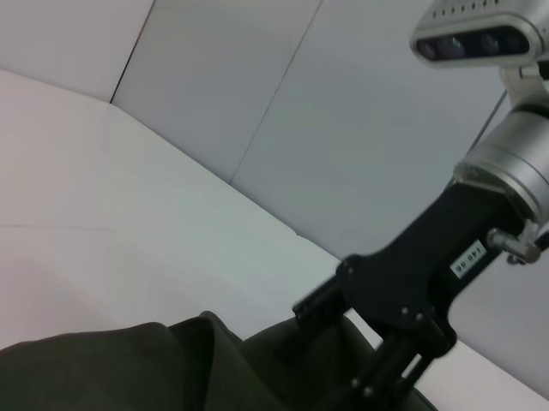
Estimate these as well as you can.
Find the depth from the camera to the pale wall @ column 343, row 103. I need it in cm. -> Approx. 94.7 cm.
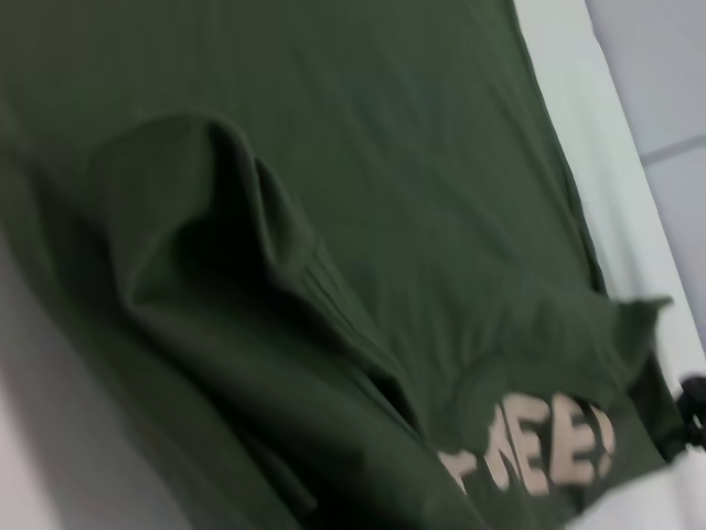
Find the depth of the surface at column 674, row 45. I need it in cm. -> Approx. 85.1 cm.
